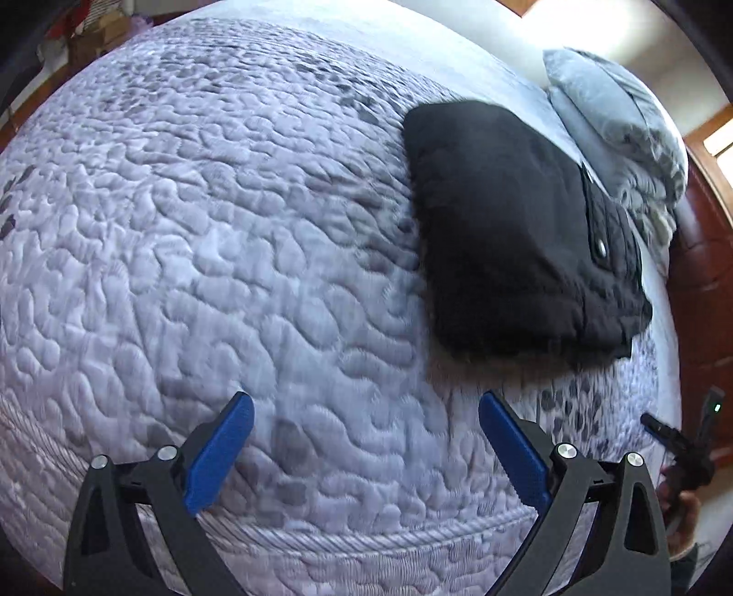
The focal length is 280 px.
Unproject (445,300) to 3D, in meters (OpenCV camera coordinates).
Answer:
(0.040, -0.006, 0.140)

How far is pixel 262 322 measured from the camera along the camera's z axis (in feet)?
0.407

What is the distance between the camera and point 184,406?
98 mm

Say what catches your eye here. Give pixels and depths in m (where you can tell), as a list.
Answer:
- dark wooden headboard (701, 256)
- quilted bedspread (228, 229): 0.132 m

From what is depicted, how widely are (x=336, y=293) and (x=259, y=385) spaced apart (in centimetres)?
6.0

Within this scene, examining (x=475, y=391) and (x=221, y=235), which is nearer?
(x=221, y=235)

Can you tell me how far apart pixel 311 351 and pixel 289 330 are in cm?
1.4

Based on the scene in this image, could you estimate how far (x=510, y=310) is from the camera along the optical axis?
0.116 meters

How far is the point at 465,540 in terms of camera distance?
0.132 metres

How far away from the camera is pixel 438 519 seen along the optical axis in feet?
0.425

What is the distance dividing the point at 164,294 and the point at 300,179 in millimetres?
106

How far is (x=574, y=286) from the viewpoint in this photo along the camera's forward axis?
122 millimetres

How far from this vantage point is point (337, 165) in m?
0.177

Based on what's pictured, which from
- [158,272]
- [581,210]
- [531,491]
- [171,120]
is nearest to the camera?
[531,491]

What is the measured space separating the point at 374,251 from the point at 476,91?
1.607 feet

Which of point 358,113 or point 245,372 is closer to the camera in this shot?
point 245,372

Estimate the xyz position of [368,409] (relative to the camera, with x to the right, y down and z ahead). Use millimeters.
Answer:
(1, 46, 130)

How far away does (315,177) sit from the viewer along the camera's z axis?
0.166m
